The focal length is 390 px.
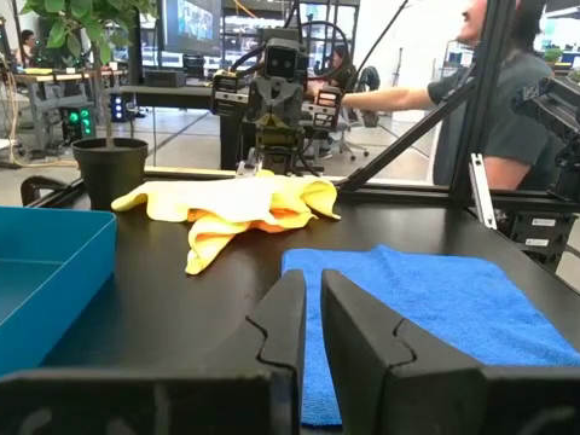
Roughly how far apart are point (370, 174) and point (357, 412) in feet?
2.374

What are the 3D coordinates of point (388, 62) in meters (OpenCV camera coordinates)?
(1.162, -1.839, 4.679)

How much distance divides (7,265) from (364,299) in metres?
0.510

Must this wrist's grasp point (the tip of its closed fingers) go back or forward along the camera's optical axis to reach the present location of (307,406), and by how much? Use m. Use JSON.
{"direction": "forward", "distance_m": 0.179}

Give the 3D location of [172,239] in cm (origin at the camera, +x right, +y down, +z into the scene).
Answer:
(-16.8, 3.2, 55.0)

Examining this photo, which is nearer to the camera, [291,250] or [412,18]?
[291,250]

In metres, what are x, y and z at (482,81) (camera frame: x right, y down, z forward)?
(0.347, -0.245, 0.715)

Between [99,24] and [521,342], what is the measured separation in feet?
2.057

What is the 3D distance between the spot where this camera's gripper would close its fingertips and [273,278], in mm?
366

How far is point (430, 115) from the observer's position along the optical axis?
740 mm

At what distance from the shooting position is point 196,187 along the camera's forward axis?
0.634 m

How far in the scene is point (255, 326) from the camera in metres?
0.071

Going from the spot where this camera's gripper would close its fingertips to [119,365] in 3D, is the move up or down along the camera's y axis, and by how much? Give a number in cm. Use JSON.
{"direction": "down", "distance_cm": 10.3}

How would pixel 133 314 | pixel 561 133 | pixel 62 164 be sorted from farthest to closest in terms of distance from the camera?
1. pixel 62 164
2. pixel 561 133
3. pixel 133 314

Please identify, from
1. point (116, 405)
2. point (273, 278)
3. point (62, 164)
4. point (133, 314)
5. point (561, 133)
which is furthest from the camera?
point (62, 164)

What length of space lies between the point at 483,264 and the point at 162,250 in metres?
0.431

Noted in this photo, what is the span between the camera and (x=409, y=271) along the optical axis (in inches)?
19.72

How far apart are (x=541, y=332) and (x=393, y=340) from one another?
413mm

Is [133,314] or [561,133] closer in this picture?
[133,314]

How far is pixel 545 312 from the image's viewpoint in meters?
0.436

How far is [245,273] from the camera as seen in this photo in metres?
0.475

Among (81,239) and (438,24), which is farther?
(438,24)

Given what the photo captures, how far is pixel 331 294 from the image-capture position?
9.0 cm

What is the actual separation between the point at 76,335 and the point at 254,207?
11.91 inches

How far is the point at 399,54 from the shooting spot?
459.6 centimetres

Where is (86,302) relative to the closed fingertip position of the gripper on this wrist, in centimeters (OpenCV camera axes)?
(-21.5, 6.7, 28.2)

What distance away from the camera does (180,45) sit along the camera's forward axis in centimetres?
135.6
